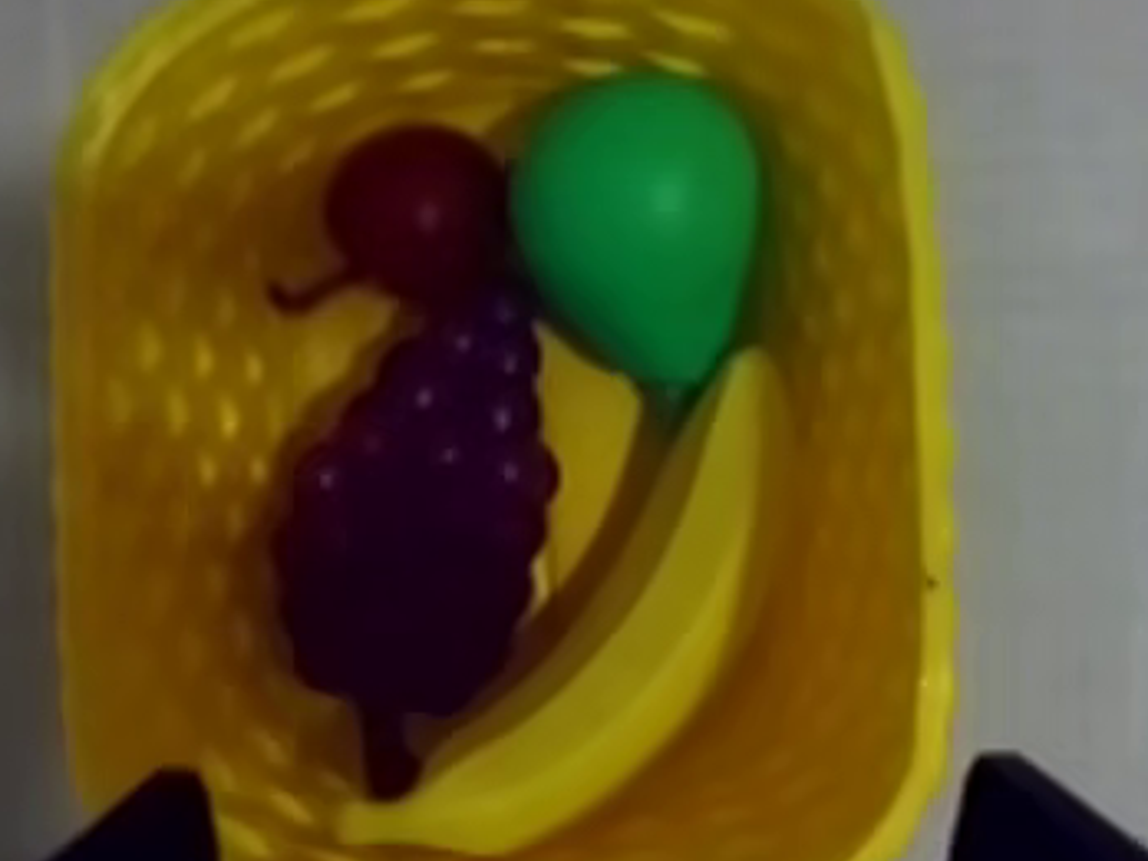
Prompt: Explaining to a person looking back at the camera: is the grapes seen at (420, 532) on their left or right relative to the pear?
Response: Right

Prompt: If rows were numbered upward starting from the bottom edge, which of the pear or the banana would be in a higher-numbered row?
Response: The pear

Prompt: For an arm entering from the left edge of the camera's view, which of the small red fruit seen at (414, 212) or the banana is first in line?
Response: The small red fruit

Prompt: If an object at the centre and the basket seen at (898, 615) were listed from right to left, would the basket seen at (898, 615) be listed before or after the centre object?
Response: Before

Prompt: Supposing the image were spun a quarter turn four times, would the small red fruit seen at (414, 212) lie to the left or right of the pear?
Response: Left

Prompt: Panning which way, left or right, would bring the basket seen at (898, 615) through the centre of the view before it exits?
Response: Right

